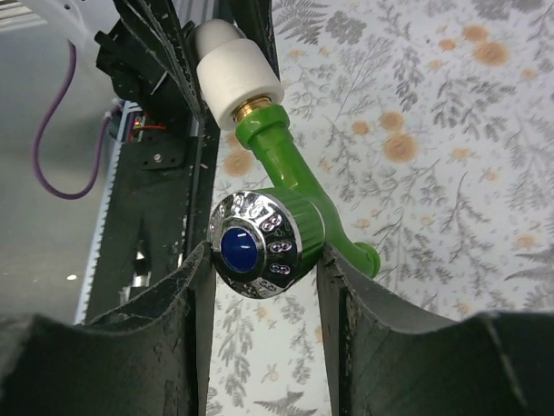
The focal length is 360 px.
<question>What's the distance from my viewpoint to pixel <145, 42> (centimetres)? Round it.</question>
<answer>20</answer>
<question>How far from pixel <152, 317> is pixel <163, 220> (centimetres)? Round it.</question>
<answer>39</answer>
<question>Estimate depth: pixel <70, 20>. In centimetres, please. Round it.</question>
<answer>36</answer>
